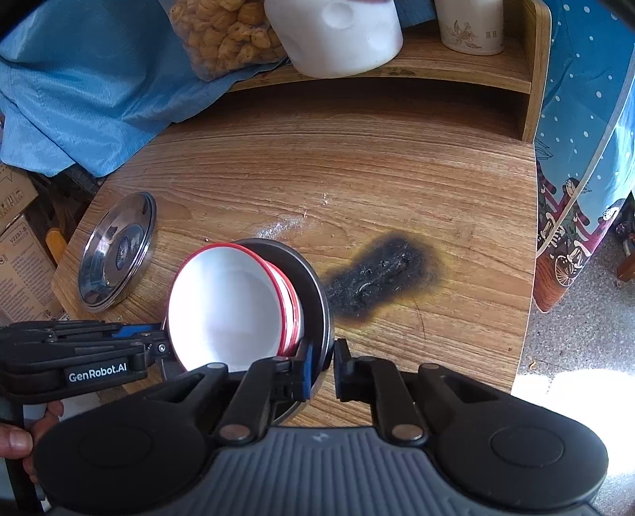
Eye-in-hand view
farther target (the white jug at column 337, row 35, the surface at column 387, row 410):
white jug at column 337, row 35
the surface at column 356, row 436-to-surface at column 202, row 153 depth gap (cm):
30.6
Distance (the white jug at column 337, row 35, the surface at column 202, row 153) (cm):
26.0
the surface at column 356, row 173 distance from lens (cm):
25.4
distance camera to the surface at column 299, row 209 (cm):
25.6
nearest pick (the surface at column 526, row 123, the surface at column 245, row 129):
surface at column 526, row 123
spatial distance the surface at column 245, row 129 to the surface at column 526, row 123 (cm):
33.2
